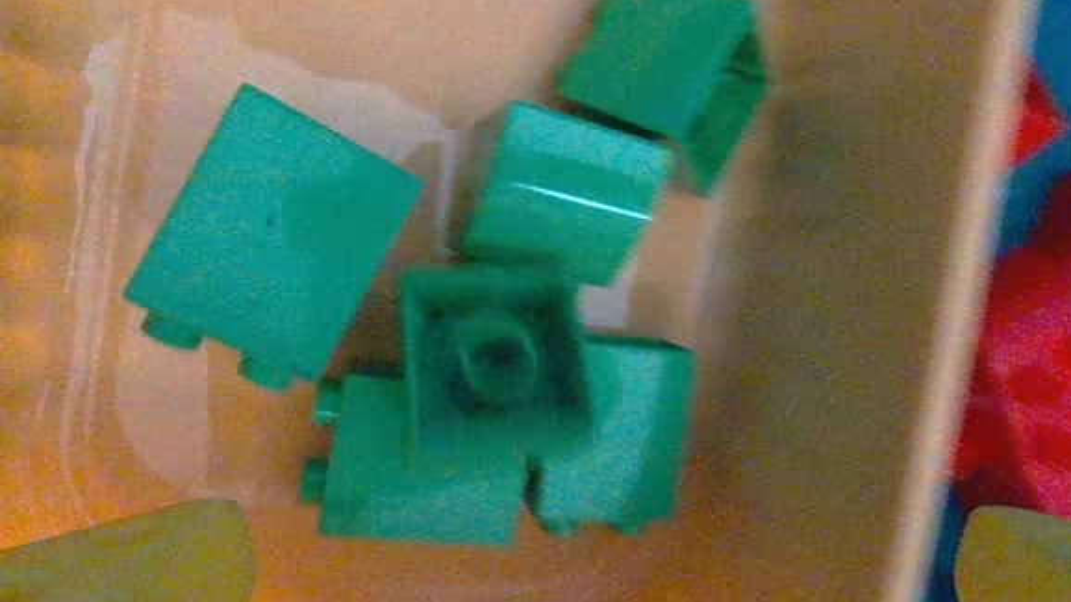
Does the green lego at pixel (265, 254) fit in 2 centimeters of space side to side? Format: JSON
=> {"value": false}
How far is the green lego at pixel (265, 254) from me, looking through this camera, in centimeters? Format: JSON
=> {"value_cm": 11.4}
